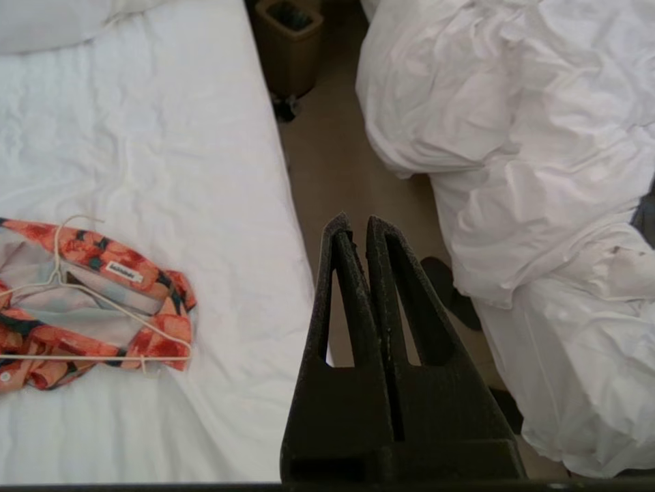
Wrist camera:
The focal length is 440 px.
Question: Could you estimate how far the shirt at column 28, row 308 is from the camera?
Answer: The camera is 0.578 m from the shirt at column 28, row 308.

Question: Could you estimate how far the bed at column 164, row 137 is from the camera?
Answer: The camera is 0.824 m from the bed at column 164, row 137.

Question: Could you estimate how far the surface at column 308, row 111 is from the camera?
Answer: The camera is 1.652 m from the surface at column 308, row 111.

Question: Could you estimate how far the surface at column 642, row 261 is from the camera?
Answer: The camera is 0.792 m from the surface at column 642, row 261.

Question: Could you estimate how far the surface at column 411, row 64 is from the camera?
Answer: The camera is 1.068 m from the surface at column 411, row 64.

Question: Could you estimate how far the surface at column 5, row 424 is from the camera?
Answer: The camera is 0.575 m from the surface at column 5, row 424.

